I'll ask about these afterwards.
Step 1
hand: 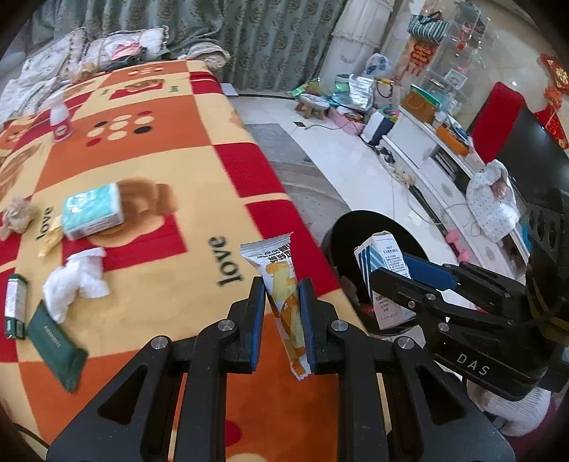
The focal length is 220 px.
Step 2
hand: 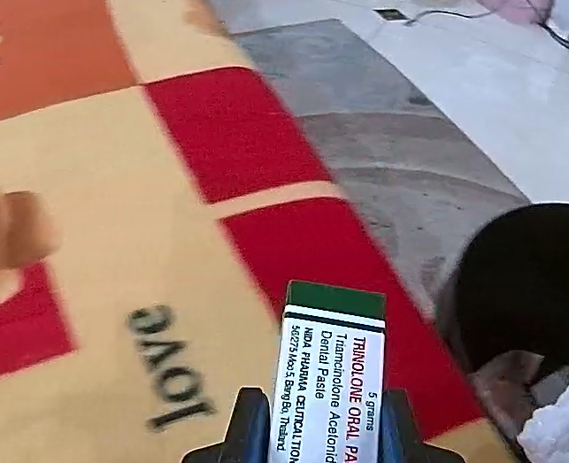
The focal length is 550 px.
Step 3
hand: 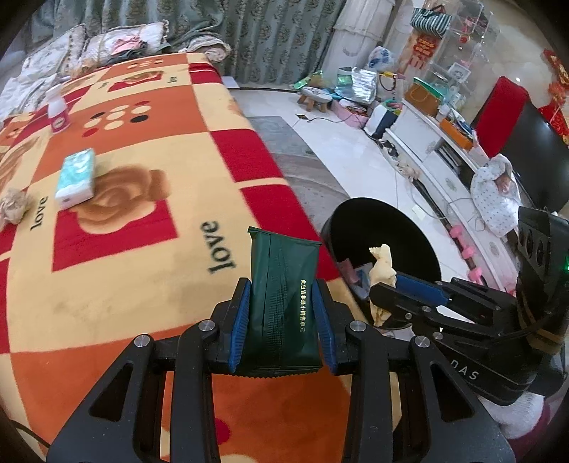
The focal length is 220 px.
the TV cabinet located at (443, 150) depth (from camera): 44.4in
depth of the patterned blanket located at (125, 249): 6.6in
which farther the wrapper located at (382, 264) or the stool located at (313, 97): the stool
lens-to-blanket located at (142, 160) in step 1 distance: 10.2in
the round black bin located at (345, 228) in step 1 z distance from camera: 12.2in
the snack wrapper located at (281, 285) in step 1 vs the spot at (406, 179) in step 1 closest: the snack wrapper located at (281, 285) in step 1
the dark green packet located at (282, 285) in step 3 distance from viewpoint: 4.5in
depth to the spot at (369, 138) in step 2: 43.2in
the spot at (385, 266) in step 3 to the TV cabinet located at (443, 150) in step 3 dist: 60.6in
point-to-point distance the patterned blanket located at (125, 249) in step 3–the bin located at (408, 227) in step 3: 15.3in
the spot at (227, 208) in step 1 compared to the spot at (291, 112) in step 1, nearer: the spot at (227, 208) in step 1
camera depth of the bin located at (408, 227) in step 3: 12.6in
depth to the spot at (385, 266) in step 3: 6.3in
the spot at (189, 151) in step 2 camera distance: 11.3in
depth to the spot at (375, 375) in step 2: 4.3in
